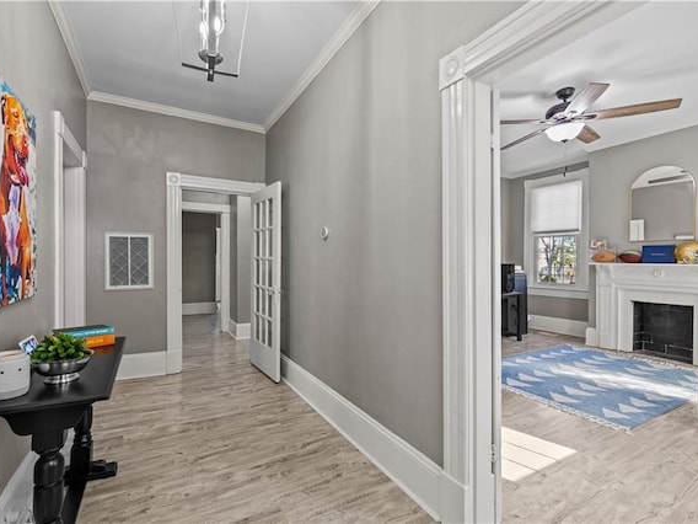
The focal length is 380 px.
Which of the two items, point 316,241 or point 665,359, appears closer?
point 316,241

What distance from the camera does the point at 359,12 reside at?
2.45 meters

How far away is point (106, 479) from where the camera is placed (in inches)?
82.8

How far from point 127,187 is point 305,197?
77.6 inches

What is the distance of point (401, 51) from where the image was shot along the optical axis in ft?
6.98

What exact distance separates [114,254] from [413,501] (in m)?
3.58

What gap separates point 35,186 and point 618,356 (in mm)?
6092

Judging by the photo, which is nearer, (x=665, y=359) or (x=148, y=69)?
(x=148, y=69)

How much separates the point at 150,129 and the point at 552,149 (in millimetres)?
5321

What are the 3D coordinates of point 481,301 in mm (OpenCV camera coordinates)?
(583, 177, 1681)

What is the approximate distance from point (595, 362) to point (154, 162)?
218 inches

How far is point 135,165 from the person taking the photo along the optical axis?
3.90 meters

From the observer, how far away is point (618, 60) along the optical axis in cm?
310

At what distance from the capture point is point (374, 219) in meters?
2.39

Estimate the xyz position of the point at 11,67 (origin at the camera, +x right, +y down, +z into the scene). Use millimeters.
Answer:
(-1584, -914, 1721)

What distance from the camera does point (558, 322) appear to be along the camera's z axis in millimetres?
6331

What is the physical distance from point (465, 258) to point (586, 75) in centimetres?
277

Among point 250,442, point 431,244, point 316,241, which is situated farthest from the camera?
point 316,241

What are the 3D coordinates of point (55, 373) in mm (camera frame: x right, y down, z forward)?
(-1195, 453, 1499)

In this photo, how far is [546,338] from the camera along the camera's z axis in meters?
5.84

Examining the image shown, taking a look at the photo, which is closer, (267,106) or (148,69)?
(148,69)

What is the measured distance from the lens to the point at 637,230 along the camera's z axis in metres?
5.05

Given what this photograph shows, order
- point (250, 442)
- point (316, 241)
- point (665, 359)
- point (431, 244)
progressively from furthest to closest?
point (665, 359) → point (316, 241) → point (250, 442) → point (431, 244)
